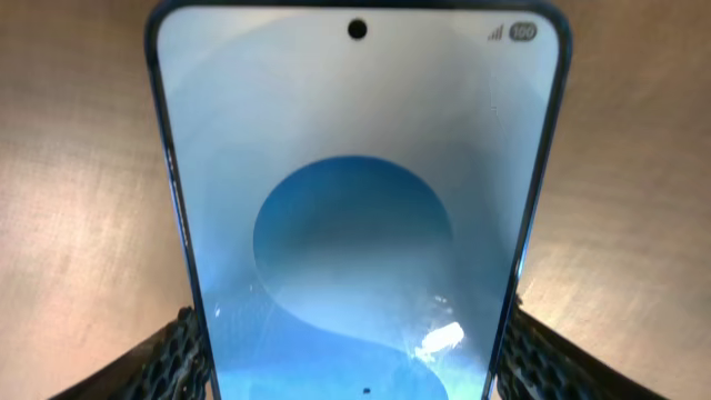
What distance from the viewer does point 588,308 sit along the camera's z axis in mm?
97

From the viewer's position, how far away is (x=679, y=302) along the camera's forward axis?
0.095 m

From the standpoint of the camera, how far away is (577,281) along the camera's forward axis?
0.307ft

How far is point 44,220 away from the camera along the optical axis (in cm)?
9.5

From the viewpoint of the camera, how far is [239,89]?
67 mm

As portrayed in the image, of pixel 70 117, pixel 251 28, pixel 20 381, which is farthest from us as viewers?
pixel 20 381

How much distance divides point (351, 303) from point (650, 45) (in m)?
0.083

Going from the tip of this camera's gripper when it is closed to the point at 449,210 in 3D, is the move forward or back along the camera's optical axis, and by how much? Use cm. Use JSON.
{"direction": "back", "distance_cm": 1.9}

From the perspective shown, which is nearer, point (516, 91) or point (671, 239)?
point (516, 91)

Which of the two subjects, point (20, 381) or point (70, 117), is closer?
point (70, 117)

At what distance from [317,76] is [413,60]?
1.8cm

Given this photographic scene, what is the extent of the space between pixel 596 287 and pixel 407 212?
0.059 metres

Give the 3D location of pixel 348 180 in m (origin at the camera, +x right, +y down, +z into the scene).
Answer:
(-0.002, -0.004, 0.074)

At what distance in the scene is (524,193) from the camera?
74 millimetres

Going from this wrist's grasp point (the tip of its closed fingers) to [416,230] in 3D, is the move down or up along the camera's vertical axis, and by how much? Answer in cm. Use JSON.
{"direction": "up", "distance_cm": 2.7}

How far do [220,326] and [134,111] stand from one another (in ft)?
0.177

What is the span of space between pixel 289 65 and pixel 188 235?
1.65 inches

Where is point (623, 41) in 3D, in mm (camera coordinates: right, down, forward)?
(54, -32, 72)

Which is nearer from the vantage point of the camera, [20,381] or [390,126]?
[390,126]

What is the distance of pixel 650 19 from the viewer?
7.0 cm

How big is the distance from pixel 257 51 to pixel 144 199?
0.052 meters

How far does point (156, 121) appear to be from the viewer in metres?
0.083

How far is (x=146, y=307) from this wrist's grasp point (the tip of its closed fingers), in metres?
0.061

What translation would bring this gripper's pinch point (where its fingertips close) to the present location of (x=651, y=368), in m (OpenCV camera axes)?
(0.087, 0.015, 0.008)

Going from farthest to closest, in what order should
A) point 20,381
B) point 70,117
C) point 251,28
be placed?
1. point 20,381
2. point 70,117
3. point 251,28

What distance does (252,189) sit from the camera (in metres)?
0.074

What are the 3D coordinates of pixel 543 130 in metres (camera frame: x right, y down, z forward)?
(0.037, -0.014, 0.070)
